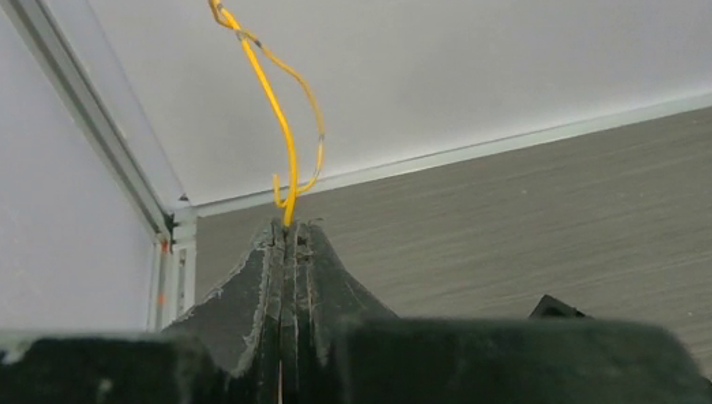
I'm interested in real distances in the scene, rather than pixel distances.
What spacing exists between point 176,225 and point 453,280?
0.390 meters

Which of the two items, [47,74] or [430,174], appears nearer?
[47,74]

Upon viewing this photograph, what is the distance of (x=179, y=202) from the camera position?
0.825 m

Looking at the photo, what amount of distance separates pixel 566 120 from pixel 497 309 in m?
0.306

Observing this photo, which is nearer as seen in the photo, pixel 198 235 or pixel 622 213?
pixel 622 213

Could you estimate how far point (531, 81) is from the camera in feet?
2.501

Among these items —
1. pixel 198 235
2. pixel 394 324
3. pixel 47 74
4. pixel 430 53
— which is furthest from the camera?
pixel 198 235

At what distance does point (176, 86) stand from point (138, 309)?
0.918 ft

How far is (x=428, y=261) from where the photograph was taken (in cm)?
71.0

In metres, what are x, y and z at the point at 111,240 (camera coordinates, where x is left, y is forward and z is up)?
(0.295, 0.691, -0.047)

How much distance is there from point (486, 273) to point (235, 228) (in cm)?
32.9

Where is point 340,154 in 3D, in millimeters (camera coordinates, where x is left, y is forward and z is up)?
(23, 806, 65)

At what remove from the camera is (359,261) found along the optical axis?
723 mm

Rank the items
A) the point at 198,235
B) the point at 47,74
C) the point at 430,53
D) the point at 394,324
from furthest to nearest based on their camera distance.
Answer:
the point at 198,235, the point at 430,53, the point at 47,74, the point at 394,324

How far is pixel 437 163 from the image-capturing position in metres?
0.806

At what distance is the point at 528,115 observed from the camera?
80.5cm

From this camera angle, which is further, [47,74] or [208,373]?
[47,74]

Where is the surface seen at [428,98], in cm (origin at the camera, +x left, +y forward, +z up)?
(-9.2, 75.6, 13.2)

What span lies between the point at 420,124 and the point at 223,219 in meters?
0.297

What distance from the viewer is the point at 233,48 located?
2.155ft

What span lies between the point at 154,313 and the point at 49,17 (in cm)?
37.3

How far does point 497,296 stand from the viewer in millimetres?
670

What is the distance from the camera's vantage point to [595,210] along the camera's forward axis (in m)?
0.723
